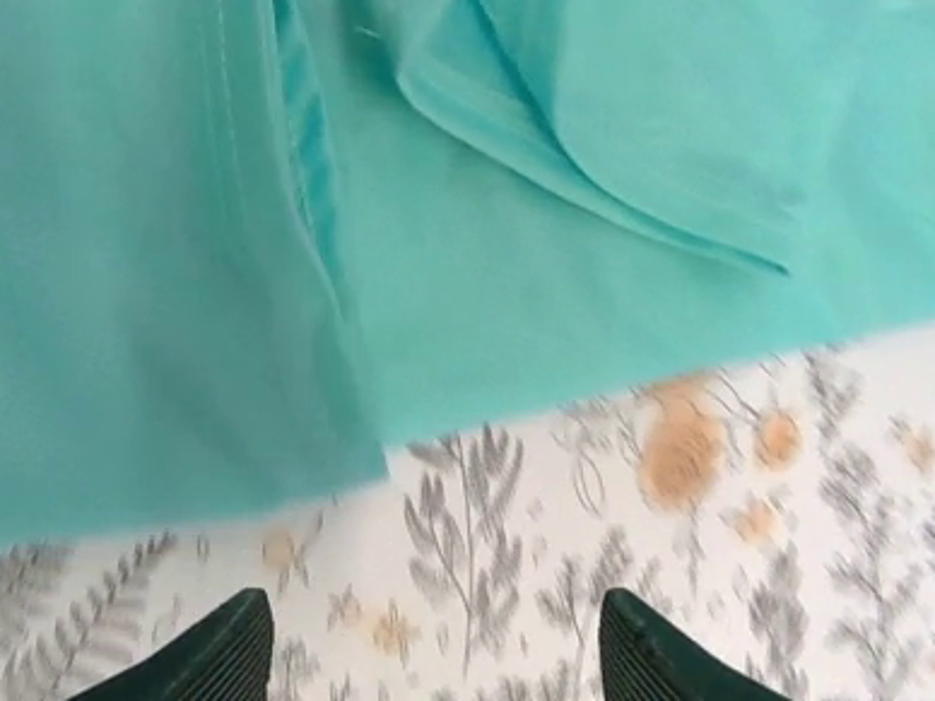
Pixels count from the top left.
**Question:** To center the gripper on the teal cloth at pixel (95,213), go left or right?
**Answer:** left

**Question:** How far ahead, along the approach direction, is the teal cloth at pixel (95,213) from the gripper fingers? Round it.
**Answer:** ~9 centimetres

